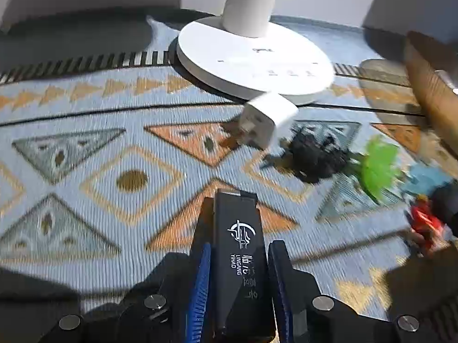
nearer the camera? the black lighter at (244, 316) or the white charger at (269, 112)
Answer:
The black lighter is closer to the camera.
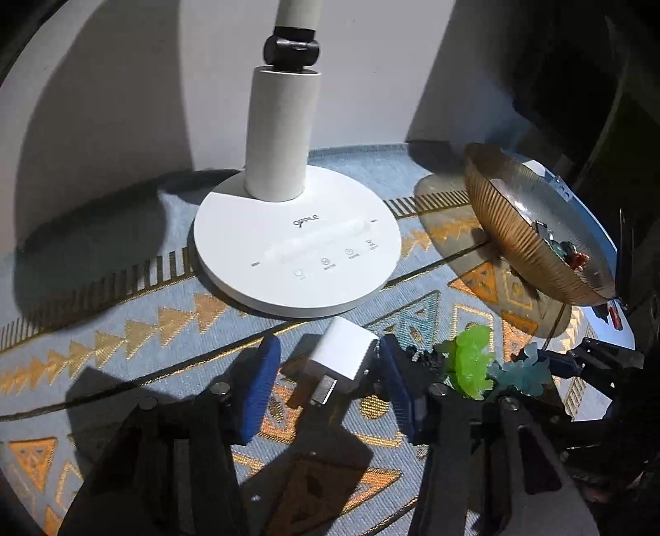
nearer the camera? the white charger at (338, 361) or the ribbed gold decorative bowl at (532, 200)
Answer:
The white charger is closer to the camera.
